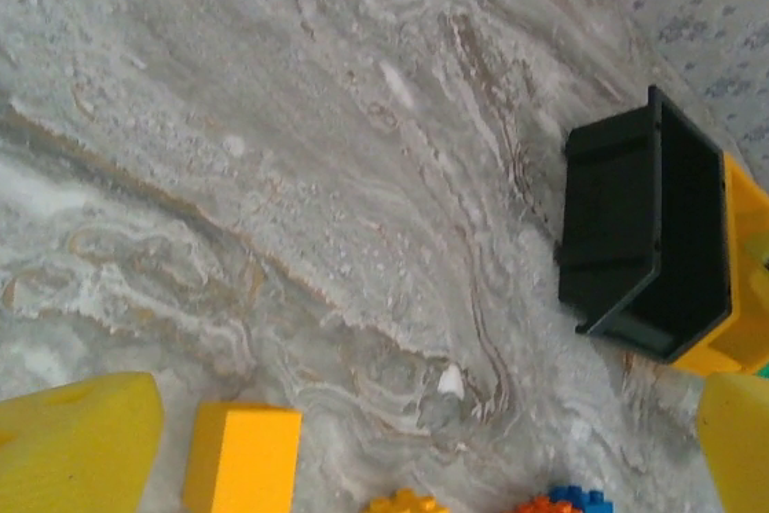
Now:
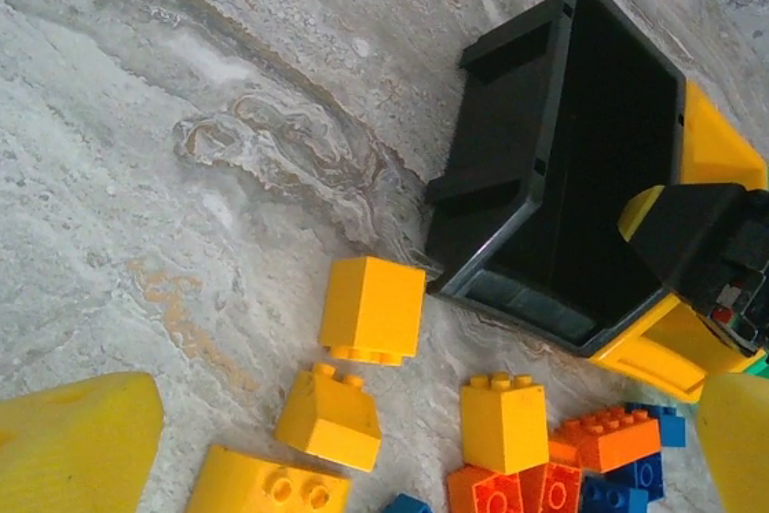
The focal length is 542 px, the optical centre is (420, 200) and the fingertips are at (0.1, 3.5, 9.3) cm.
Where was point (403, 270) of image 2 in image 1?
[273, 417]
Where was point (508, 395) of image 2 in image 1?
out of view
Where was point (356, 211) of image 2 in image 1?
[229, 337]
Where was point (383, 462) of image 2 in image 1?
out of view
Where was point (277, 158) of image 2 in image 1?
[126, 294]
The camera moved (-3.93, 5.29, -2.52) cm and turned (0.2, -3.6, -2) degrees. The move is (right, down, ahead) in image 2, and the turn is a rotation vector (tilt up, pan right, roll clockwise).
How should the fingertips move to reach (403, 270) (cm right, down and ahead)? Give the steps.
In image 1: (273, 417)
Lens distortion: small
Corrected for the turn = (273, 417) rotated by (-0.2, 3.6, 2) degrees = (301, 411)
Parallax in y = 411 - 270 = 141 px
Pixels from centre = 411 - 200 = 211 px
Depth = (focal length * move down - pixels from centre * move ahead) / parallax = (542 * 5.29 - 211 * (-2.52)) / 141 = (2867.18 - (-531.72)) / 141 = 3398.9 / 141 = 24.1 cm
Right of the camera = (x - centre x) * depth / focal length = (403 - 420) * 24.1 / 542 = -0.8 cm
Down from the camera = (y - centre y) * depth / focal length = (270 - 200) * 24.1 / 542 = 3.1 cm
From the fingertips = (right, down, depth) - fingertips = (-0.8, 3.1, 24.1) - (0.1, 3.5, 9.3) = (-0.9, -0.4, 14.8) cm
If I closed now, would that point be between the fingertips? no
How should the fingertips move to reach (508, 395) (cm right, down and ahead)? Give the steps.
In image 1: out of view, so can't triangulate
Depth ≈ 26.5 cm
Right of the camera = (x - centre x) * depth / focal length = (508 - 420) * 26.5 / 542 = 4.3 cm
Down from the camera = (y - centre y) * depth / focal length = (395 - 200) * 26.5 / 542 = 9.5 cm
From the fingertips = (right, down, depth) - fingertips = (4.3, 9.5, 26.5) - (0.1, 3.5, 9.3) = (4.2, 6.0, 17.2) cm
If I closed now, would that point be between the fingertips? no
